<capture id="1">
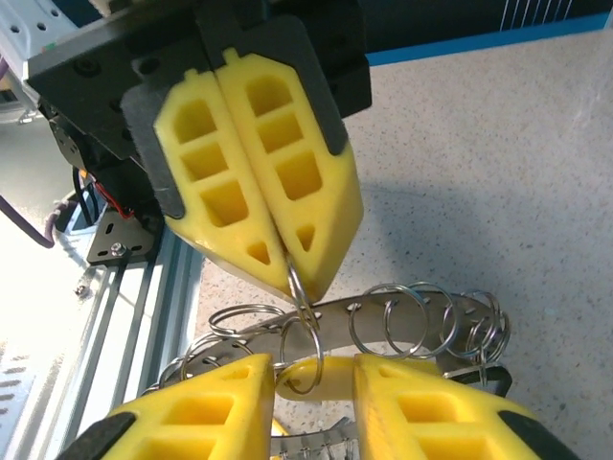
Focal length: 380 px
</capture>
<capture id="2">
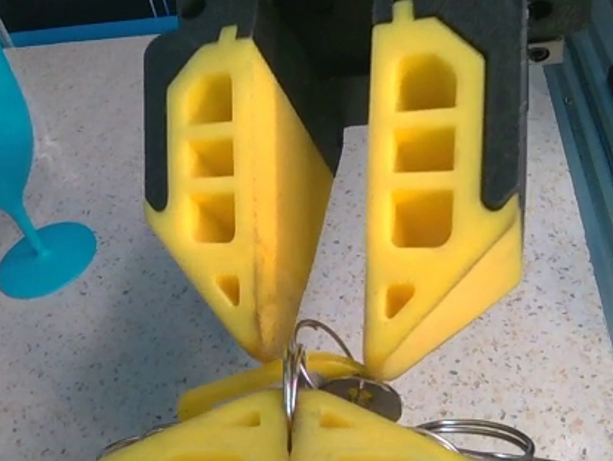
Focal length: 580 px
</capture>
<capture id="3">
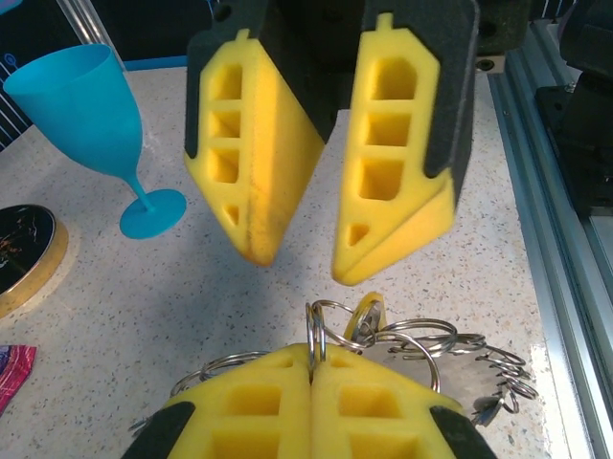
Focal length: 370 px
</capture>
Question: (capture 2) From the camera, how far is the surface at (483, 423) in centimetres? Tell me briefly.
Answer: 27.1 centimeters or so.

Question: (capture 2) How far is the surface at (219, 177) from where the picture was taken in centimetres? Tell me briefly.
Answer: Somewhere near 11.2 centimeters.

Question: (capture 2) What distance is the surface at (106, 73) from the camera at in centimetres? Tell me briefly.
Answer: Estimated at 62.0 centimeters.

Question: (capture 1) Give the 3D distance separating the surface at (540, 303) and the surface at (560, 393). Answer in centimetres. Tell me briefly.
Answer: About 6.9 centimeters.

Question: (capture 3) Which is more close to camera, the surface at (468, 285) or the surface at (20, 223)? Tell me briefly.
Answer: It's the surface at (468, 285).

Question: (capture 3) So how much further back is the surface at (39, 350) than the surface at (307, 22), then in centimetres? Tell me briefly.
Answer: Close to 19.6 centimeters.

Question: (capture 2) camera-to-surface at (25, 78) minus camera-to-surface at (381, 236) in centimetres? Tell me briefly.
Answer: Around 54.8 centimeters deeper.

